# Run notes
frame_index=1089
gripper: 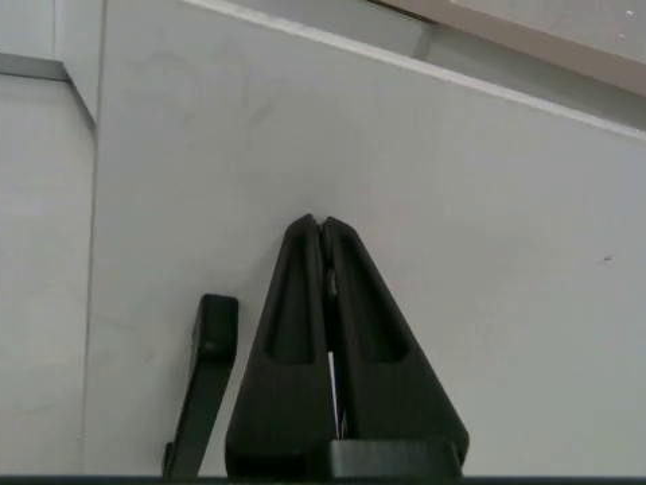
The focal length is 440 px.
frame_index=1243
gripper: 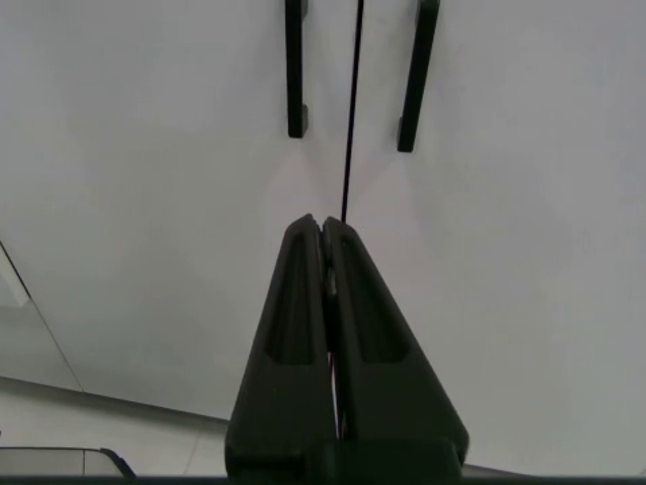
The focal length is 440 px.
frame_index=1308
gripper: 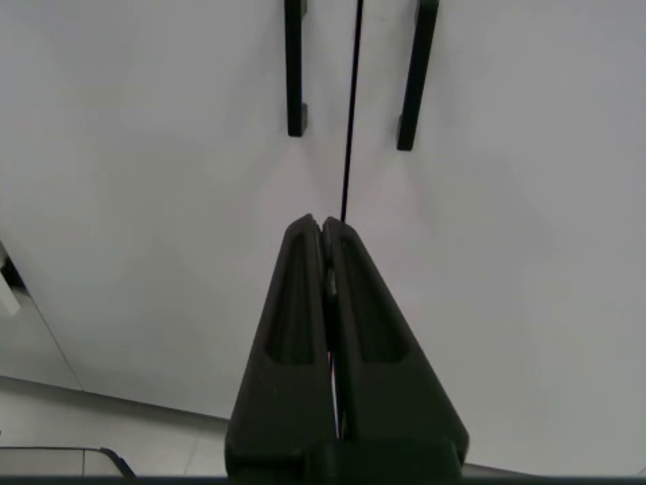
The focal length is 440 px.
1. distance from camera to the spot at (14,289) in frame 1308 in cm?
52.1
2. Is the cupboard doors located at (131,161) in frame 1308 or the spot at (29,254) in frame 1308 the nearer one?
cupboard doors located at (131,161) in frame 1308
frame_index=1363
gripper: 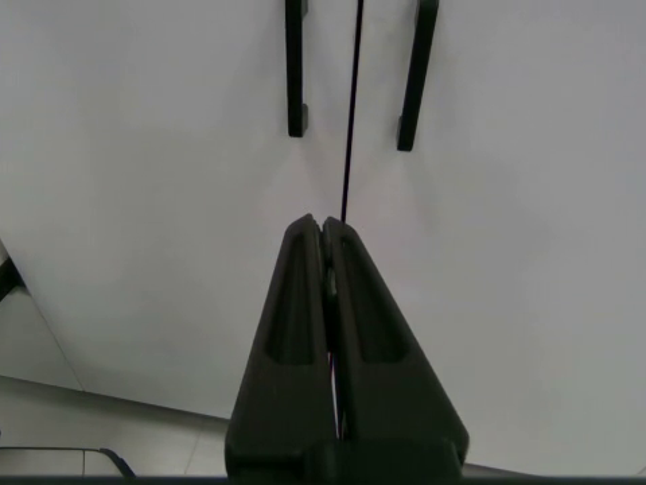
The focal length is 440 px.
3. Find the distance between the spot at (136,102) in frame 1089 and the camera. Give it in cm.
9.2
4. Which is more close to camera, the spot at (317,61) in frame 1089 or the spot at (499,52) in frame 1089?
spot at (317,61) in frame 1089
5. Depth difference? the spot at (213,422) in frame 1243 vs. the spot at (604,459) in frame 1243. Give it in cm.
19.8
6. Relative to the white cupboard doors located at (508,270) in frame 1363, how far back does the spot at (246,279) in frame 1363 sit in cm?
6.1
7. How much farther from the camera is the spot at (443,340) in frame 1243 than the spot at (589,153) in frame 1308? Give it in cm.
13.8
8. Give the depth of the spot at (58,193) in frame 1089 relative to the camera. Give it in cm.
126.0
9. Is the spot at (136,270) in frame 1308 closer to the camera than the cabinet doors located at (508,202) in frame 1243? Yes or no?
no
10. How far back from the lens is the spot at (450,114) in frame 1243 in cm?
29.9
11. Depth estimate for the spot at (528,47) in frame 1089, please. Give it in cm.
36.8
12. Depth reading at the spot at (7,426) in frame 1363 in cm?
70.6
